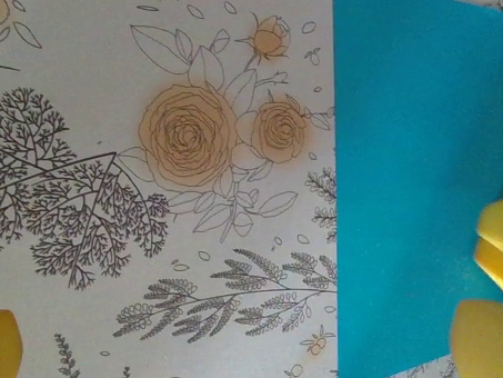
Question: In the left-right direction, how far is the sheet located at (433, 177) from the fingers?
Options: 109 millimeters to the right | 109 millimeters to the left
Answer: 109 millimeters to the right

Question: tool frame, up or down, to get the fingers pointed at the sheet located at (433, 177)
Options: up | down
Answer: down

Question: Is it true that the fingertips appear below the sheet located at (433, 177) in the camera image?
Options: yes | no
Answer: yes

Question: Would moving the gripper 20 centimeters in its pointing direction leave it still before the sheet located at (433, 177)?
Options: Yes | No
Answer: No

